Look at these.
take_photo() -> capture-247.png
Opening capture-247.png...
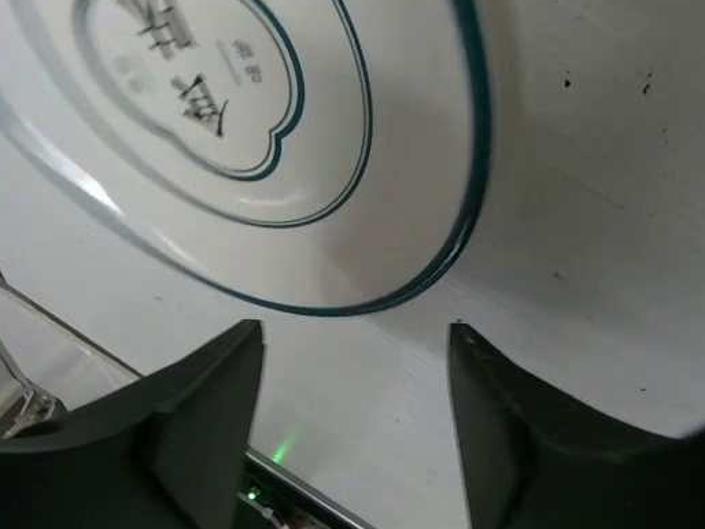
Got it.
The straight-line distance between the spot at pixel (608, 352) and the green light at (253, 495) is 33cm.
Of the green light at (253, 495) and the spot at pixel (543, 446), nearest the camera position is the spot at pixel (543, 446).
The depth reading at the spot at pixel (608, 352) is 16cm.
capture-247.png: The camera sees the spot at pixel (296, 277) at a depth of 21cm.
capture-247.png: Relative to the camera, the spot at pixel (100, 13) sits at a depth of 17cm.
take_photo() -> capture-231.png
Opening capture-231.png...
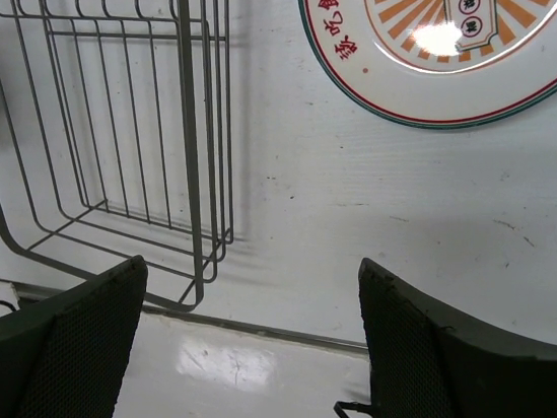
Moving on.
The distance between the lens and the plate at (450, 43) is 27cm.
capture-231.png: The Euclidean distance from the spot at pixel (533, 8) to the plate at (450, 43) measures 5cm.
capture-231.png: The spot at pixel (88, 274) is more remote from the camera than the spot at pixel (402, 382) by 45cm.
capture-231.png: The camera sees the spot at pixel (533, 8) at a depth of 25cm.
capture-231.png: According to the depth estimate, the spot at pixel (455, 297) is 35cm from the camera.
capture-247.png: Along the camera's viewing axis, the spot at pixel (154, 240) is 25cm out.
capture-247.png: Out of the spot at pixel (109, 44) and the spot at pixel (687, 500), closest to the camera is the spot at pixel (687, 500).
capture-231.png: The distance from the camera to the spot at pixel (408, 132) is 32cm.
